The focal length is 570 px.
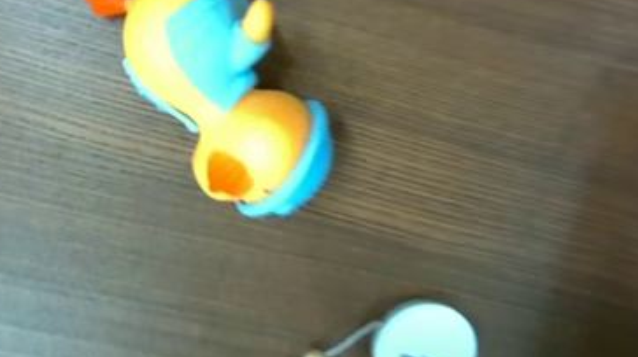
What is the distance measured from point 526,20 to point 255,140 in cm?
13.6

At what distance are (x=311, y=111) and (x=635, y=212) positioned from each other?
168 millimetres

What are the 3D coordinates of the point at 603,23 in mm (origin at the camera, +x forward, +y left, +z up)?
(269, -123, 67)

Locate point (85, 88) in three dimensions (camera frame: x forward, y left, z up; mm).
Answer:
(251, 105, 41)

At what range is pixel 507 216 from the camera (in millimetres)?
280

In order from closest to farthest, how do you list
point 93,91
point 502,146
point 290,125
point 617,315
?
point 290,125, point 93,91, point 502,146, point 617,315

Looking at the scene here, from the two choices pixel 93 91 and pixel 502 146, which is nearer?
pixel 93 91

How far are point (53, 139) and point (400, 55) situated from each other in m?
0.161

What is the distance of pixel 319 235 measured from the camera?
0.895 ft

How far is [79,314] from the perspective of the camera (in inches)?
10.55

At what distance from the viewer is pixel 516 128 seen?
273mm

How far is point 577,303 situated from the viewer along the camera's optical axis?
0.956ft

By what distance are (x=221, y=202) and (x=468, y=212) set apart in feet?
0.383

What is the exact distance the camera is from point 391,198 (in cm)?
27.3

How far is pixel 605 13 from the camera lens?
268mm

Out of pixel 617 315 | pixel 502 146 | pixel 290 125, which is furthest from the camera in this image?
pixel 617 315

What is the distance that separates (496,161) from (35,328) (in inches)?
9.38

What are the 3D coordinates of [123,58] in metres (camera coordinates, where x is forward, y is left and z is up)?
(0.251, 0.087, 0.053)

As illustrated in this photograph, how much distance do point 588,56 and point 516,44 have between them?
0.033 metres

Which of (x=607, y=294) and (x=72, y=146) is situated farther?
(x=607, y=294)

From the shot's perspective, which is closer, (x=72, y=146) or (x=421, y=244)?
(x=72, y=146)

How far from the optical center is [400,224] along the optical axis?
0.276 meters

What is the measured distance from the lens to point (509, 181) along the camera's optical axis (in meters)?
0.277
